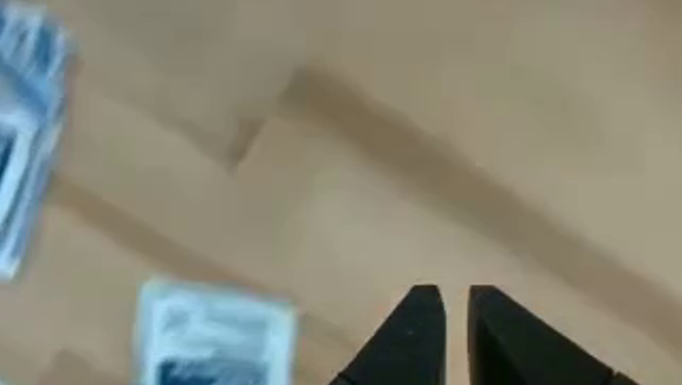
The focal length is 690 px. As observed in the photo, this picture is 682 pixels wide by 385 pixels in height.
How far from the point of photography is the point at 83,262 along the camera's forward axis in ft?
0.804

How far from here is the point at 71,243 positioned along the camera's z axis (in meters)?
0.244

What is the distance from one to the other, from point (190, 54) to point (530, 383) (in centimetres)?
18.3

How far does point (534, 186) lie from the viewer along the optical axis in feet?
0.764

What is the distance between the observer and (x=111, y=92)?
234 millimetres

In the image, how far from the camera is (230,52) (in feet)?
0.754

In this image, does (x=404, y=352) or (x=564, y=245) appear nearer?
(x=404, y=352)

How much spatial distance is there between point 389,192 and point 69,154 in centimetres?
10.6

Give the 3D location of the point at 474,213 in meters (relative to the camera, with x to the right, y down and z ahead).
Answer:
(0.046, 0.007, 0.236)

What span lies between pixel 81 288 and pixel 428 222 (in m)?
0.120

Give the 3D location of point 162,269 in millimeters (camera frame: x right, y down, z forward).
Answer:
(-60, 26, 244)

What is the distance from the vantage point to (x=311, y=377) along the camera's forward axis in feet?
0.817

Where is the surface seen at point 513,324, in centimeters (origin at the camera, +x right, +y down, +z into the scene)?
(2.3, 1.7, 9.0)

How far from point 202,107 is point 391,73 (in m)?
0.062

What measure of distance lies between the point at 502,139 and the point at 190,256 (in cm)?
11.2

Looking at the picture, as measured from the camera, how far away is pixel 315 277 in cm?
24.2

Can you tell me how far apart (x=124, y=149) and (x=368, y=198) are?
0.268ft

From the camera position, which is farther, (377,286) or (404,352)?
(377,286)

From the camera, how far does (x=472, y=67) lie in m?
0.227

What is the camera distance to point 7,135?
232 mm
